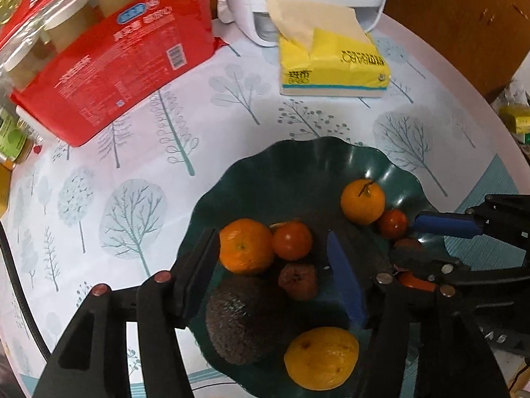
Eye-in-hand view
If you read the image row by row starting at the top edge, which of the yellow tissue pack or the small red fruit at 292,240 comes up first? the yellow tissue pack
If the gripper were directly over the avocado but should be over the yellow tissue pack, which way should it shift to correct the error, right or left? right
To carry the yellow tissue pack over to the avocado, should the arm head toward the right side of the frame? no
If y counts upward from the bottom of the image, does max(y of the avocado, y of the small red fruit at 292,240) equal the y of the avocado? no
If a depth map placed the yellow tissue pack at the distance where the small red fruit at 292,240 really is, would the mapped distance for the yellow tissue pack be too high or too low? too low
